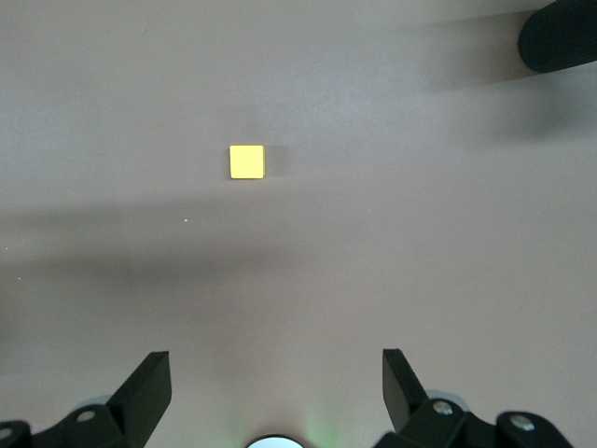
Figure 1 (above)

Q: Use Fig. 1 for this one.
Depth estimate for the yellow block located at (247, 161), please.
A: Approximately 21.3 in.
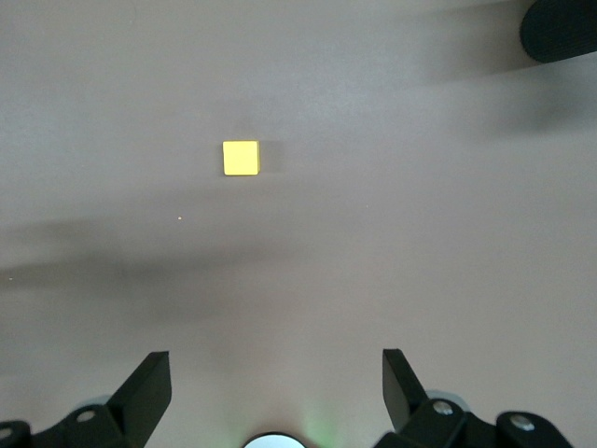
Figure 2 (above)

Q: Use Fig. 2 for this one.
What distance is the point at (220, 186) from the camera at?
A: Approximately 23.2 in.
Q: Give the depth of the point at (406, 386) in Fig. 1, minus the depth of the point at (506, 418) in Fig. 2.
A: 0.8 in.
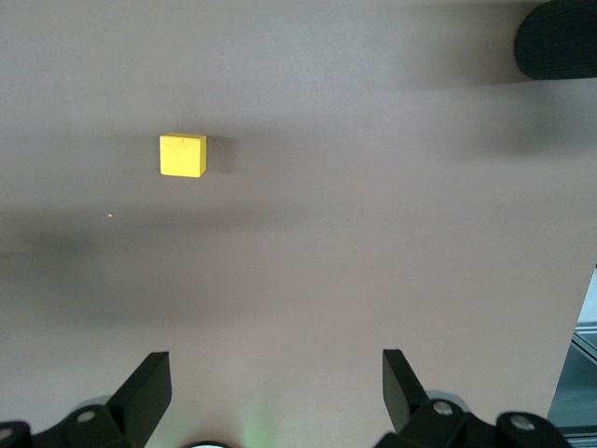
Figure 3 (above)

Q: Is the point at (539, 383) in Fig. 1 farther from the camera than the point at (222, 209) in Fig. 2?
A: Yep.
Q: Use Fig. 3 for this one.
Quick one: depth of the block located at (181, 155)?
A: Approximately 17.5 in.
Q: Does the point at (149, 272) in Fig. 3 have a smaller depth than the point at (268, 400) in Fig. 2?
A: Yep.
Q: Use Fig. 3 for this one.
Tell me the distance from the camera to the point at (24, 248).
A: Approximately 20.6 in.
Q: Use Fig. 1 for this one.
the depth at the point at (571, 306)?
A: Approximately 26.2 in.
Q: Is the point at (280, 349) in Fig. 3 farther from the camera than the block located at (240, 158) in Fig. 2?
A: Yep.
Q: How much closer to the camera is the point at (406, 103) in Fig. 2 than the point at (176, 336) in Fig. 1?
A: 3.7 in.
